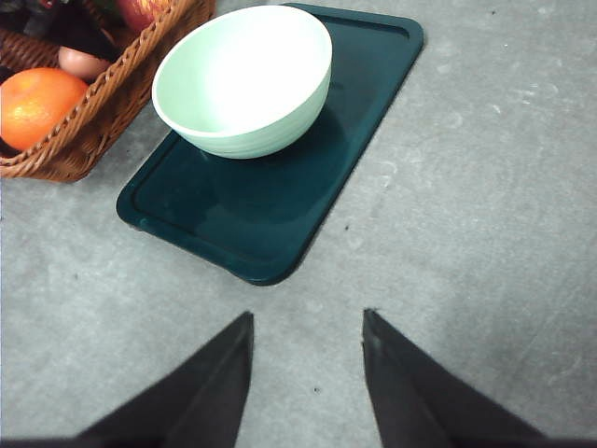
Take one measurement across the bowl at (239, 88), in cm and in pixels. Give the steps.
True size ≈ 12.6 cm
Edge pixels: (153, 82), (328, 82)
Size in the image = 328 - 153 = 175 px
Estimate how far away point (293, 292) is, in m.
0.274
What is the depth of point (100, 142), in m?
0.366
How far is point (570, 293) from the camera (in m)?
0.240
